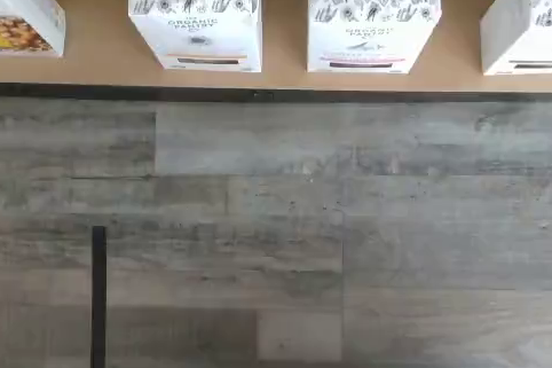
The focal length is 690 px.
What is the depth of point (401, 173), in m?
0.881
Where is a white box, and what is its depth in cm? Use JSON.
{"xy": [192, 0], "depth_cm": 65.4}
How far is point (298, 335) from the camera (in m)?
0.874
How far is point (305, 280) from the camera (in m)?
0.879
